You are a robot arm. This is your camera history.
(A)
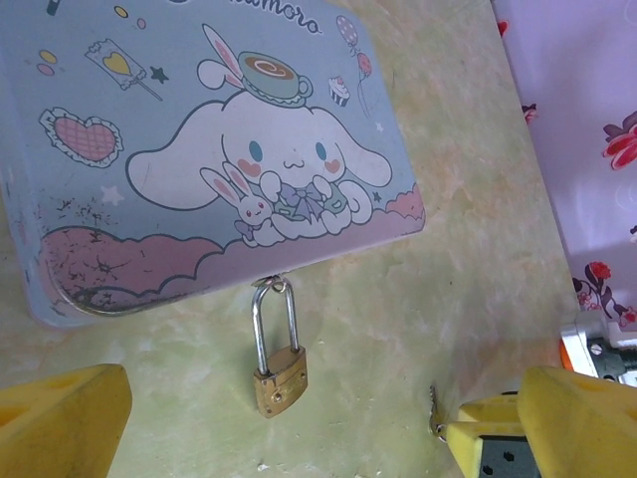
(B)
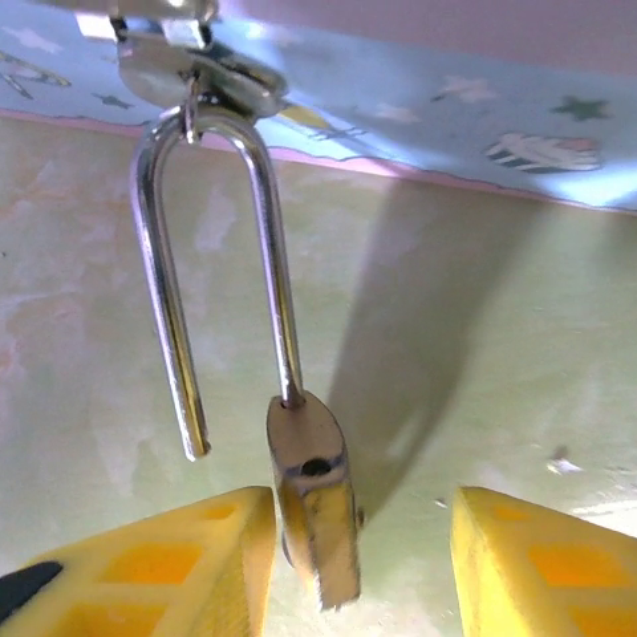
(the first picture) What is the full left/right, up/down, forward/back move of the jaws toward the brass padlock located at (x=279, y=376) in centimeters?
Left by 2.1 centimeters; down by 7.7 centimeters; forward by 6.3 centimeters.
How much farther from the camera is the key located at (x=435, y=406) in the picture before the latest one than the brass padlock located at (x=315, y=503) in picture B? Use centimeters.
20.7 centimeters.
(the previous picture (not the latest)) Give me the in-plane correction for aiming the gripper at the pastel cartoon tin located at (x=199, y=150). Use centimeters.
Left by 4.2 centimeters; up by 3.5 centimeters.
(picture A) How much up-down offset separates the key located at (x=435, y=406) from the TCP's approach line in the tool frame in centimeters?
Down by 18.2 centimeters.
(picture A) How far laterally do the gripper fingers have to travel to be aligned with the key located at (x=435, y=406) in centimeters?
Right by 8.5 centimeters.
